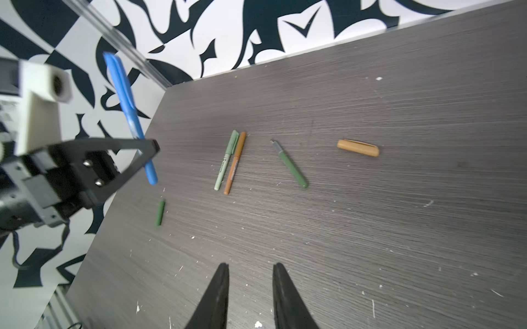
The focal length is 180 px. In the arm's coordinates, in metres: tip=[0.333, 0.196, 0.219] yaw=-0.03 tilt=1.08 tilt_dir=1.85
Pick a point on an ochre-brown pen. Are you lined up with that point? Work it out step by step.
Ochre-brown pen: at (235, 162)
Where the gripper would land if lowered straight down: (326, 277)
Offset right in the picture ≈ -0.144 m
Offset up in the picture ≈ 0.206 m
Picture right, in the arm's axes = (cos(yaw), sin(yaw)) = (cos(-0.03), sin(-0.03)) = (1.000, -0.030)
Picture up, in the arm's axes = (-sin(yaw), cos(yaw)) = (0.030, 1.000)
Move = offset right * picture right + offset up * picture up = -0.144 * (1.000, -0.030) + 0.206 * (0.030, 1.000) = (-0.138, 0.210) m
Target = tip + move = (0.333, 0.196) + (-0.138, 0.210) = (0.195, 0.406) m
Distance to move = sqrt((-0.138)^2 + 0.210^2) = 0.251 m
Lined up (within 0.02 m)? 0.251 >= 0.02, so no
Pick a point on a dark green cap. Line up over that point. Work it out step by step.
Dark green cap: at (160, 213)
Where the gripper would land if lowered straight down: (326, 277)
Offset right in the picture ≈ -0.365 m
Offset up in the picture ≈ 0.137 m
Picture right, in the arm's axes = (cos(yaw), sin(yaw)) = (cos(-0.03), sin(-0.03)) = (1.000, -0.030)
Picture up, in the arm's axes = (-sin(yaw), cos(yaw)) = (0.030, 1.000)
Move = offset right * picture right + offset up * picture up = -0.365 * (1.000, -0.030) + 0.137 * (0.030, 1.000) = (-0.361, 0.148) m
Target = tip + move = (0.333, 0.196) + (-0.361, 0.148) = (-0.028, 0.344) m
Distance to move = sqrt((-0.361)^2 + 0.148^2) = 0.390 m
Lined up already (within 0.02 m)? 0.390 >= 0.02, so no
